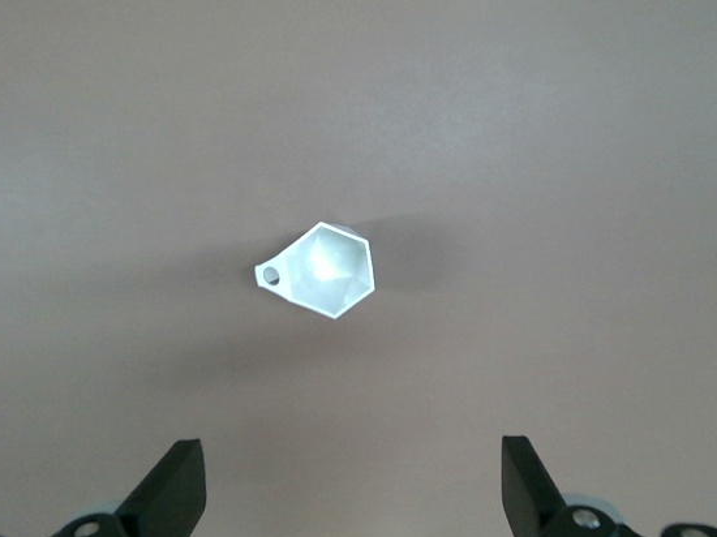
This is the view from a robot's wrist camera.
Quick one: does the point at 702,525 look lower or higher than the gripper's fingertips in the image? lower
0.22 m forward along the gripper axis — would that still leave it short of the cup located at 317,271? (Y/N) Y
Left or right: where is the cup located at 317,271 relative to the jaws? left
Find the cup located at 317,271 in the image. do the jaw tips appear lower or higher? lower
